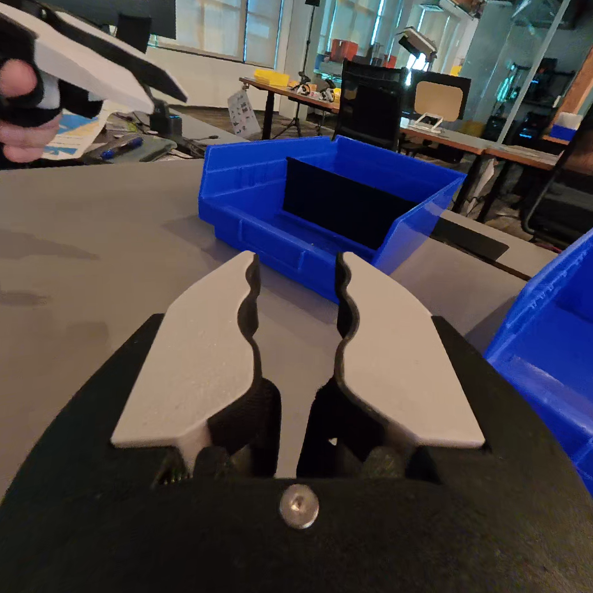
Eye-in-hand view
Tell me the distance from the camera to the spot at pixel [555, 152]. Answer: 313.7 cm.
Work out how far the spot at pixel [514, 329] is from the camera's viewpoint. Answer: 23.5 cm.
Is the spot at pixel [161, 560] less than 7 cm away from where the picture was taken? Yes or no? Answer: Yes.
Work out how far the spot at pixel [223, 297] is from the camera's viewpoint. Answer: 10.1 cm.
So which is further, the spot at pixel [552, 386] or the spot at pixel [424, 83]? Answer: The spot at pixel [424, 83].
